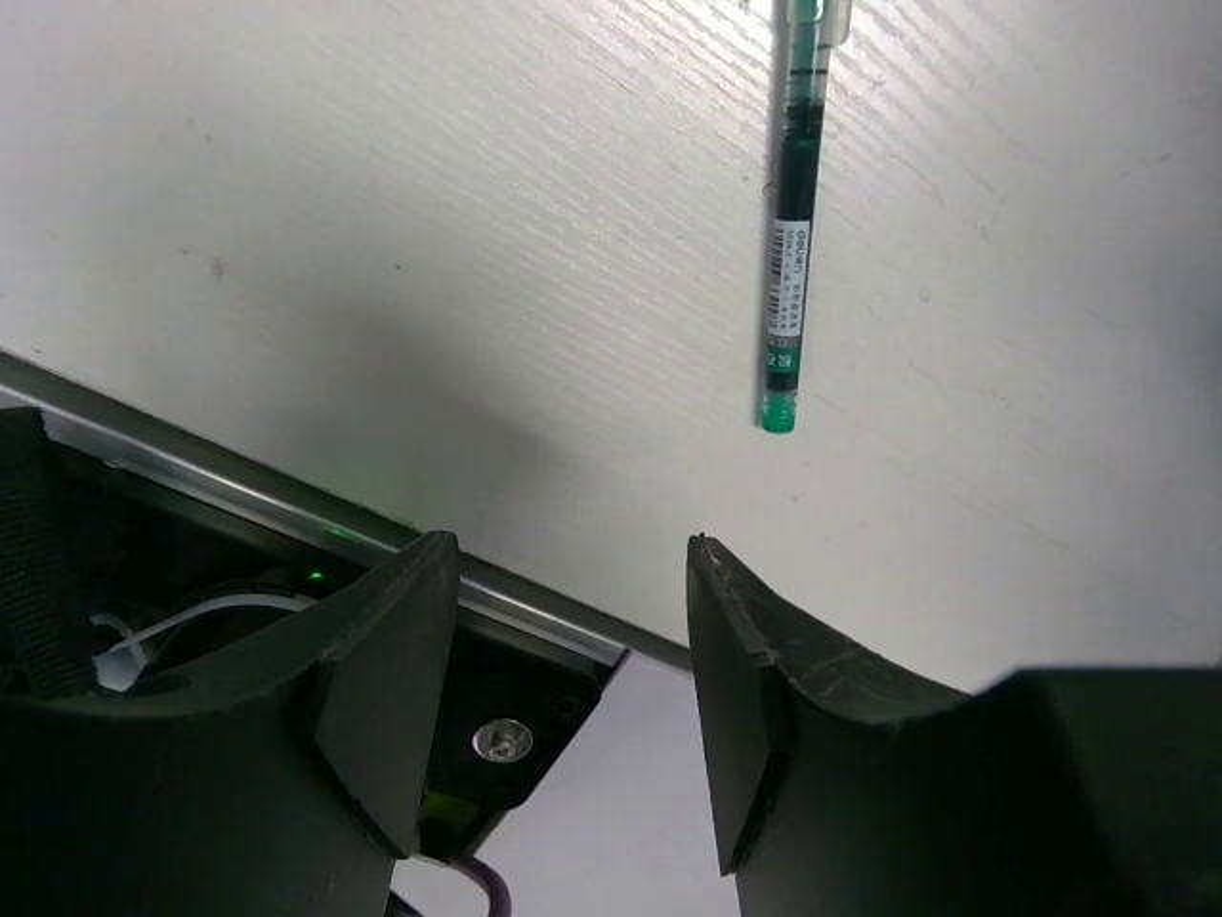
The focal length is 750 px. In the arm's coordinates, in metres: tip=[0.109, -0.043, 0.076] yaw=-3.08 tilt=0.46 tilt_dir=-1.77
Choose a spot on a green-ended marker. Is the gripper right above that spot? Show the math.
Green-ended marker: at (791, 205)
Going straight down, the gripper lands at: (547, 418)
Offset right in the picture ≈ 0.061 m
Offset up in the picture ≈ 0.058 m
Picture right, in the arm's axes = (cos(yaw), sin(yaw)) = (cos(-3.08), sin(-3.08)) = (-0.998, -0.062)
Picture up, in the arm's axes = (-sin(yaw), cos(yaw)) = (0.062, -0.998)
Move = offset right × picture right + offset up × picture up = 0.061 × (-0.998, -0.062) + 0.058 × (0.062, -0.998) = (-0.057, -0.062) m
Goal = tip + move = (0.109, -0.043) + (-0.057, -0.062) = (0.052, -0.105) m
Distance to move = √((-0.057)² + (-0.062)²) = 0.084 m
Lined up (within 0.02 m)? 0.084 ≥ 0.02, so no
